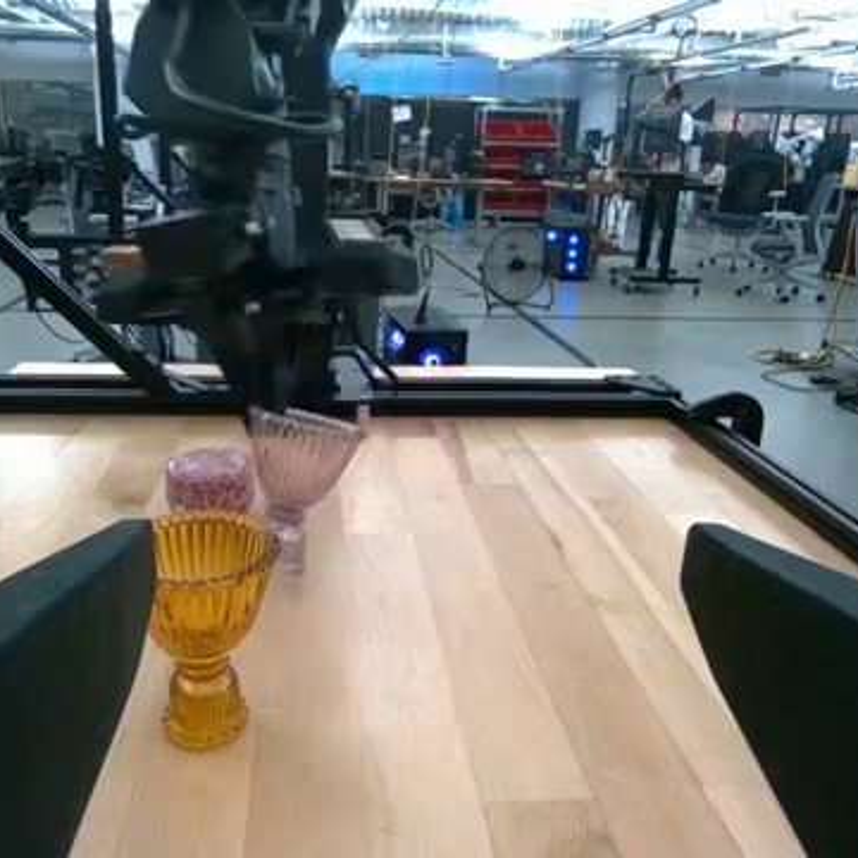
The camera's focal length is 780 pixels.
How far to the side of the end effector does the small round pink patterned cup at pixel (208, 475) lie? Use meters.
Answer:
Roughly 0.111 m to the left for the small round pink patterned cup at pixel (208, 475).
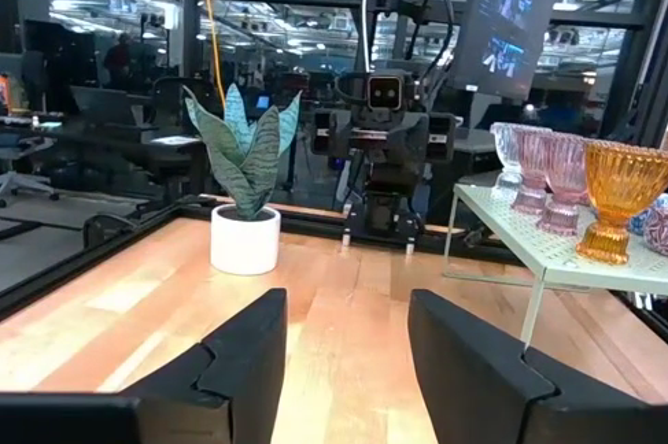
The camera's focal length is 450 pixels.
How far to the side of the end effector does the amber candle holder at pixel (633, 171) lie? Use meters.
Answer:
Roughly 0.236 m to the right for the amber candle holder at pixel (633, 171).
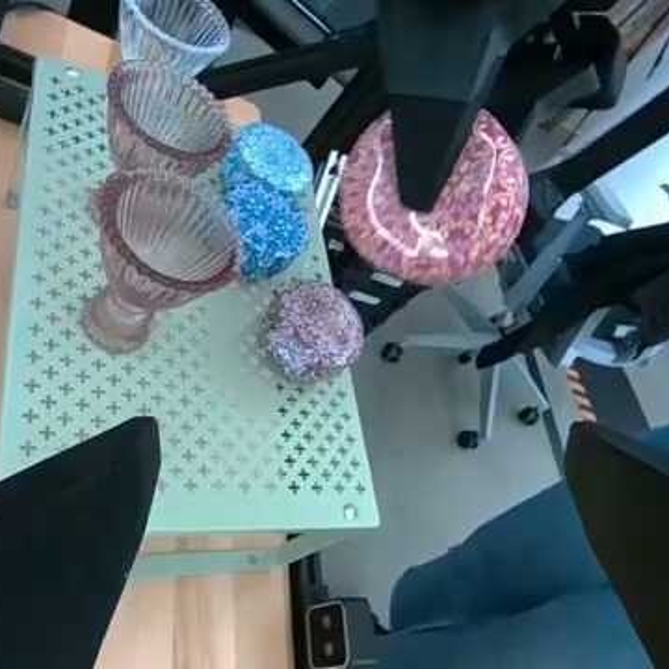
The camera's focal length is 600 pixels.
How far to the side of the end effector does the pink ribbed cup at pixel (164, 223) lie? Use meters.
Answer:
Roughly 0.076 m to the left for the pink ribbed cup at pixel (164, 223).
